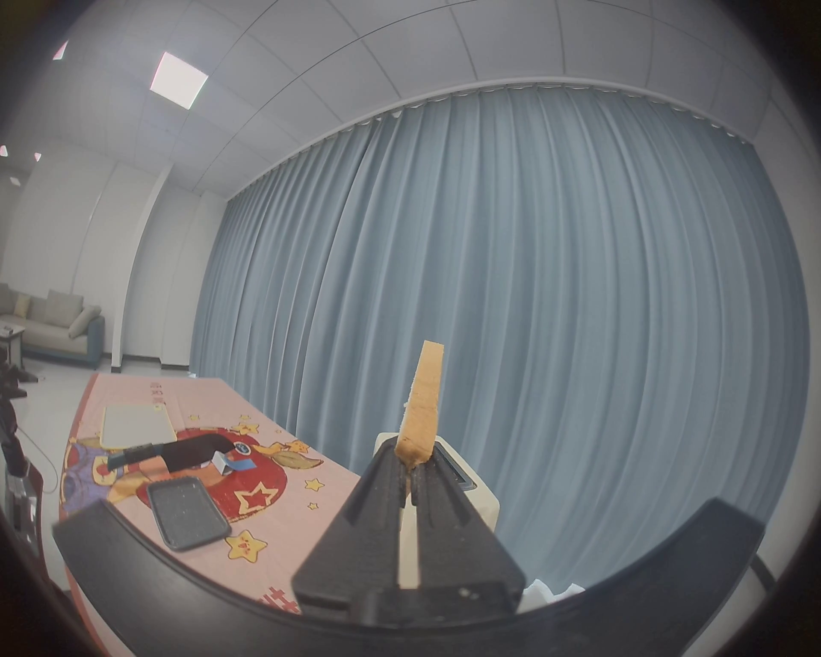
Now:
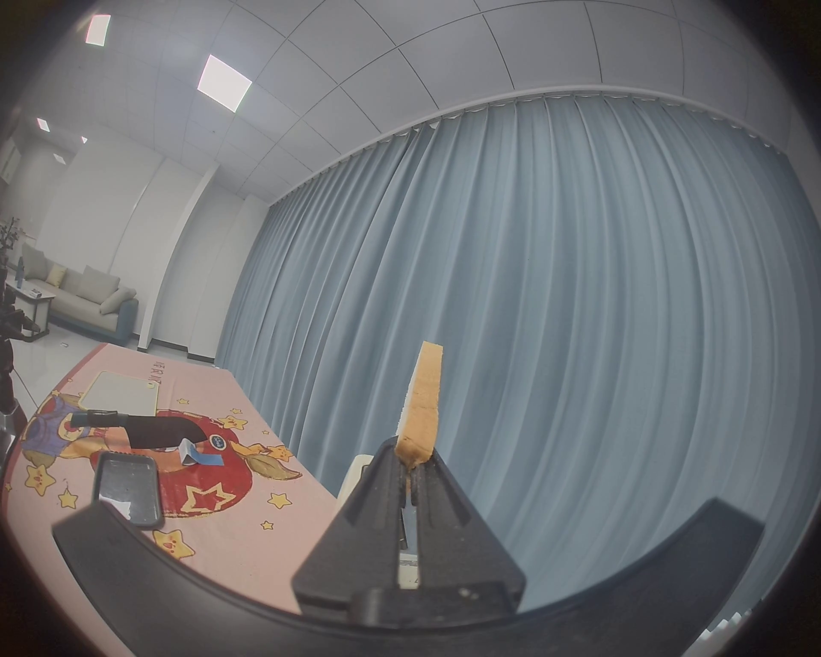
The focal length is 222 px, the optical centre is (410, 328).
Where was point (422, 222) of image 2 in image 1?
[391, 216]
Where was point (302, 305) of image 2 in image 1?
[278, 303]
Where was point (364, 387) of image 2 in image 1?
[351, 376]
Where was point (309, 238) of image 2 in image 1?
[276, 234]
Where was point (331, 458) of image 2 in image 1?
[328, 445]
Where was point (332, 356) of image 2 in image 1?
[317, 350]
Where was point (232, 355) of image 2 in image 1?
[208, 359]
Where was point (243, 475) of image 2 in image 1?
[276, 472]
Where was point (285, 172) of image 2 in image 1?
[243, 165]
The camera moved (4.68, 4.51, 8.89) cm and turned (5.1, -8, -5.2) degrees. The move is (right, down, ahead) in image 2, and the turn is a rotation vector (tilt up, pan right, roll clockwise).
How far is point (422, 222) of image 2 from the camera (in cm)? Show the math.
Match in image 1: (391, 216)
Lens distortion: too large to triangulate
Depth ≈ 109.5 cm
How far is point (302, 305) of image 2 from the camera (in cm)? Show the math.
Match in image 1: (278, 303)
Lens distortion: too large to triangulate
Depth ≈ 150.5 cm
